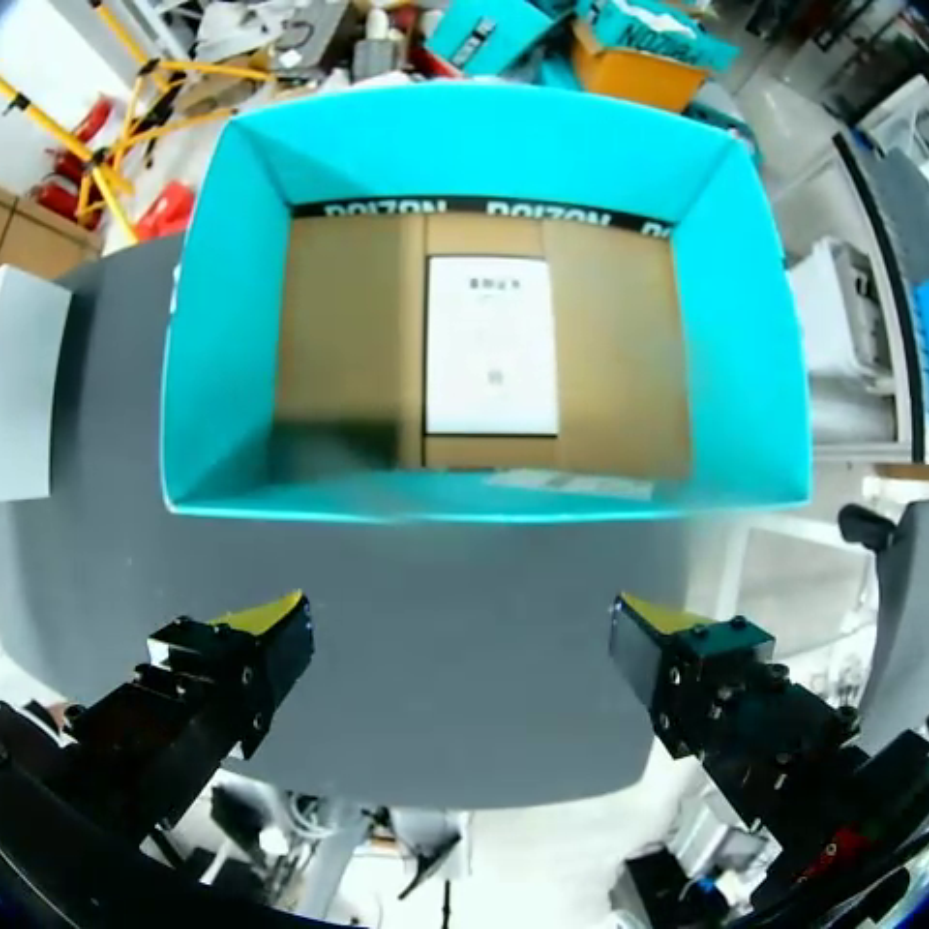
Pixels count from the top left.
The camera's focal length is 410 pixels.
- Pushing it toward the image centre, which direction does the teal box at 215,349 go: left or right?
- Right
- Which edge of the photo, right or left, is the teal box at 215,349 nearer to?
- Left
